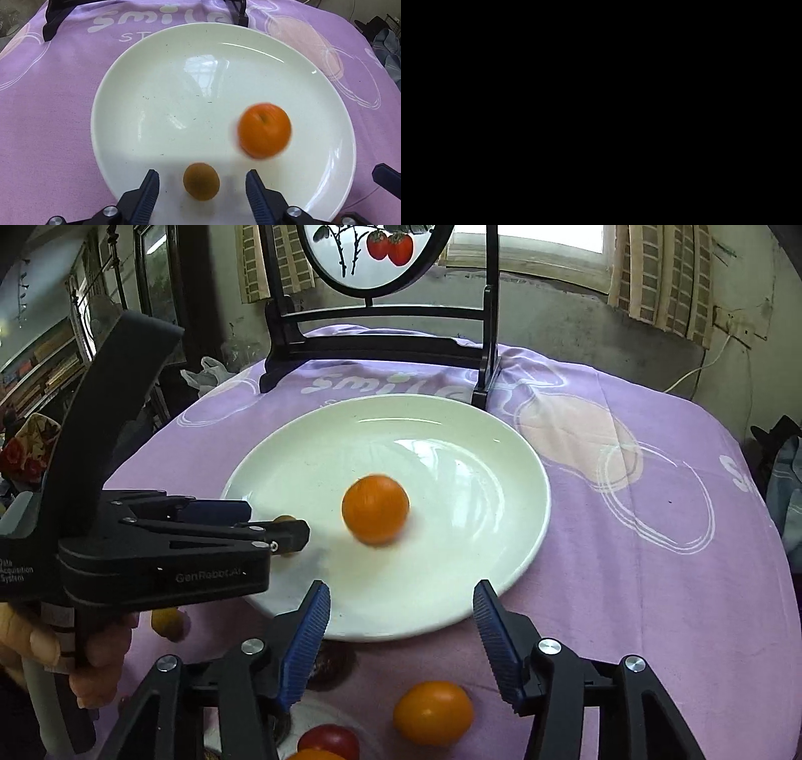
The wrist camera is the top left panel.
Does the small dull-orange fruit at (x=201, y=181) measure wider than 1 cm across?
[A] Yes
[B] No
[A] Yes
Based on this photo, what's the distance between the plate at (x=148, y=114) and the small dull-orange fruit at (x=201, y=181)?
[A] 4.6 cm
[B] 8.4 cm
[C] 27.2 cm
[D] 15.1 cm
[B] 8.4 cm
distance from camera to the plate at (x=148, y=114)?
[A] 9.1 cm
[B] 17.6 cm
[B] 17.6 cm
